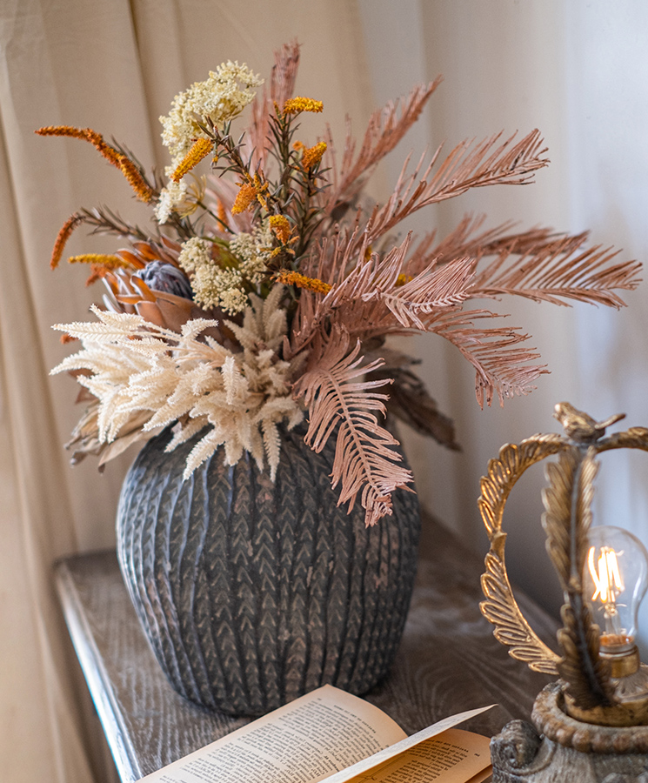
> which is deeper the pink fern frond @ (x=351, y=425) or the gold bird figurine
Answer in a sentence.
Of the pink fern frond @ (x=351, y=425) and the gold bird figurine, the more remote from the camera is the pink fern frond.
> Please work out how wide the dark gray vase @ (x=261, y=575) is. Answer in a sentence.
The real-world width of the dark gray vase @ (x=261, y=575) is close to 28.0 centimetres.
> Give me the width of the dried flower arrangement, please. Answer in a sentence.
The breadth of the dried flower arrangement is about 53.9 centimetres.
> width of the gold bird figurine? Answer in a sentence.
The breadth of the gold bird figurine is about 2.1 centimetres.
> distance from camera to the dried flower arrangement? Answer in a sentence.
The dried flower arrangement lies at roughly 96.5 centimetres from the camera.
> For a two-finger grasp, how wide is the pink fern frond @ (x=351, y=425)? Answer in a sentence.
The pink fern frond @ (x=351, y=425) is roughly 6.9 centimetres across.
